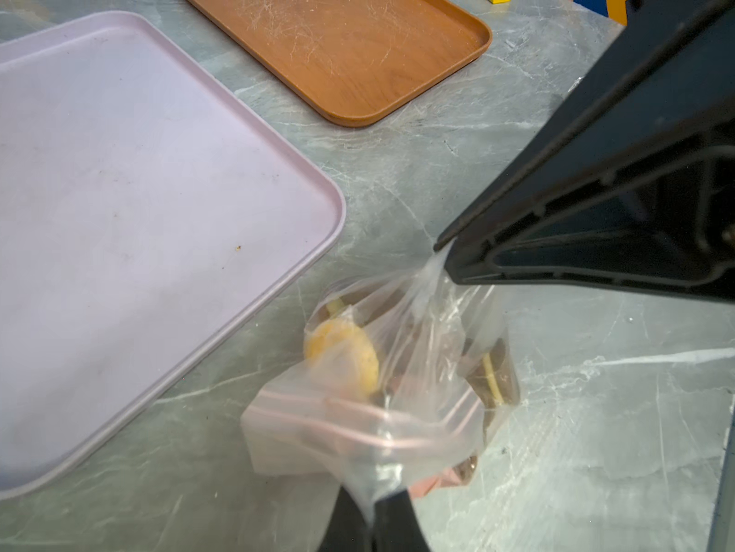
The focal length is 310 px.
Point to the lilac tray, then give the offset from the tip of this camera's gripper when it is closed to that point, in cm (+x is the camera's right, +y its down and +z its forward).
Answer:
(134, 192), offset (-15.8, -10.2, 11.3)

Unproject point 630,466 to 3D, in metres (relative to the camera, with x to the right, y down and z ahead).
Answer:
(0.139, 0.094, 0.161)

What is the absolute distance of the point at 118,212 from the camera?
0.201 m

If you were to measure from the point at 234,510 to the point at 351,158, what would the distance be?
21.4cm

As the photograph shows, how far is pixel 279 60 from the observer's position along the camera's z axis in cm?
28.5

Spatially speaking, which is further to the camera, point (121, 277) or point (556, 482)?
point (121, 277)

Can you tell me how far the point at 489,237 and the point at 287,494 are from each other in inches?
5.50

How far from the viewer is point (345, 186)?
0.227 metres

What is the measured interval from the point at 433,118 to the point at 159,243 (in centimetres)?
23.1

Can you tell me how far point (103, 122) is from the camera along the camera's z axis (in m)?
0.235

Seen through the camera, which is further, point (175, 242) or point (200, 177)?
point (200, 177)

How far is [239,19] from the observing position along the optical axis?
308mm

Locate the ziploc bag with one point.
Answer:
(425,377)

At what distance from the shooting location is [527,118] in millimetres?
280

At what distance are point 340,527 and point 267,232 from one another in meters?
0.170

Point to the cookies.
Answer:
(344, 353)

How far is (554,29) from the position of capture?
354mm

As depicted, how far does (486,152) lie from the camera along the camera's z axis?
256mm

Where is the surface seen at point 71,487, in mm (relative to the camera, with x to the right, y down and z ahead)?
(-131, 88, 141)

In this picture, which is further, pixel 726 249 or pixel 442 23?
pixel 442 23
